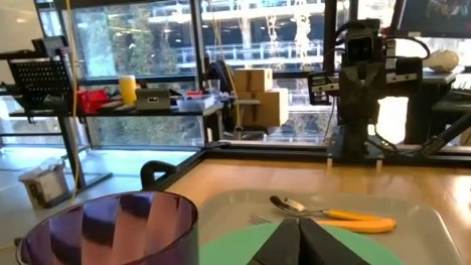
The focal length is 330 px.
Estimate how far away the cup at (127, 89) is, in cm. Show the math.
Physical size ≈ 17.8 cm
Endpoints: (127, 76), (127, 104)
Size in pixels = 104 - 76 = 28 px
Distance = focal length × physical size / size in pixels = 330 × 17.8 / 28 = 209.8 cm
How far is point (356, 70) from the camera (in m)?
0.551
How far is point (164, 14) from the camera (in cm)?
306.3
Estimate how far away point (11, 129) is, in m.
3.468
